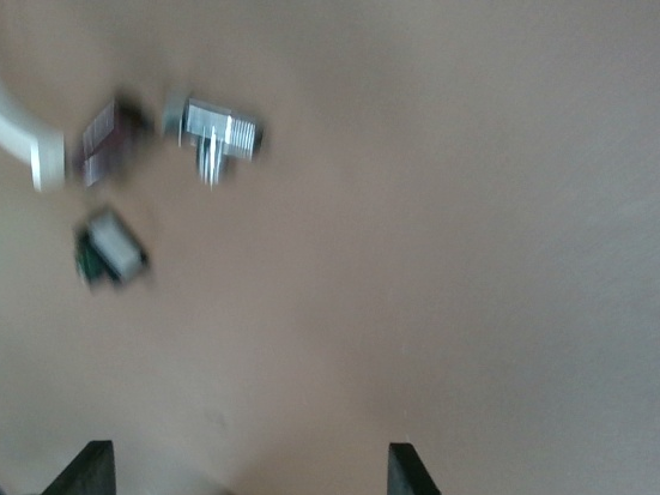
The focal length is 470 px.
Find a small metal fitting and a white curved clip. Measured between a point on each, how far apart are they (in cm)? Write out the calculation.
Small metal fitting: pixel (224, 134), depth ≈ 26.8 cm
White curved clip: pixel (14, 128), depth ≈ 32.1 cm
Offset across the image ≈ 15.4 cm
Depth offset = 32.1 - 26.8 = 5.3 cm
Straight-line distance = √(offset across the image² + depth offset²) = √(15.4² + 5.3²) = 16.3 cm
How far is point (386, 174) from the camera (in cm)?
26.3
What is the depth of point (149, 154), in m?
0.31
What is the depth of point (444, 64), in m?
0.23
